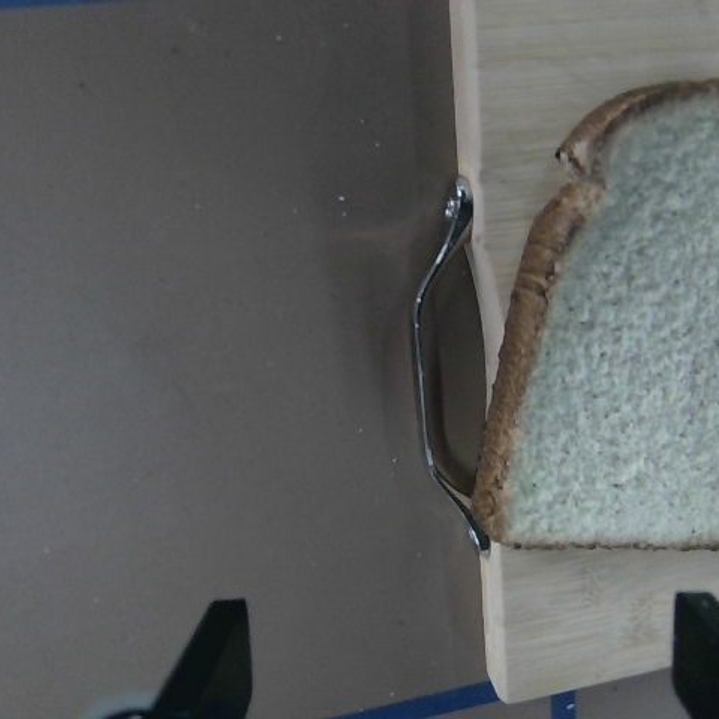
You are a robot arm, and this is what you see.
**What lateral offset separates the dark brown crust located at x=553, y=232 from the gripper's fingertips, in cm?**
right by 2.6 cm

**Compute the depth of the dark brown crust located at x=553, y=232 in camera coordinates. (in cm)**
17.9 cm

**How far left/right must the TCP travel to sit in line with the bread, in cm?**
right by 6.7 cm

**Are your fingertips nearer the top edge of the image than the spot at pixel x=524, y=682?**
yes

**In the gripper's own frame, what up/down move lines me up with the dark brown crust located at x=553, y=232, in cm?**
up by 8.8 cm

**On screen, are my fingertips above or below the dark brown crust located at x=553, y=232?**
below

